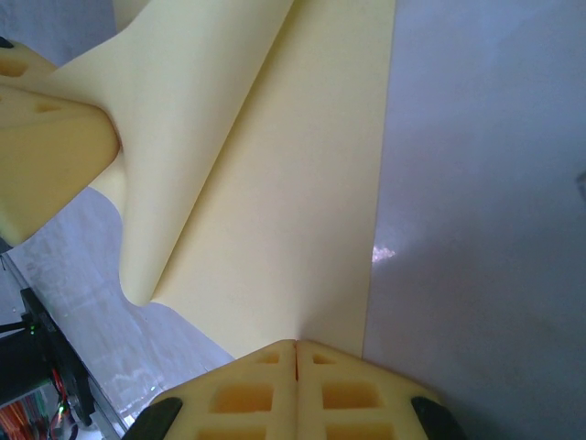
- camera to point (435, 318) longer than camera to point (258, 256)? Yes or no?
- No.
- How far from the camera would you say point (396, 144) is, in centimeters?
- 6.1 centimeters.
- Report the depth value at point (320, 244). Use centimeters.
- 8.0 centimeters.
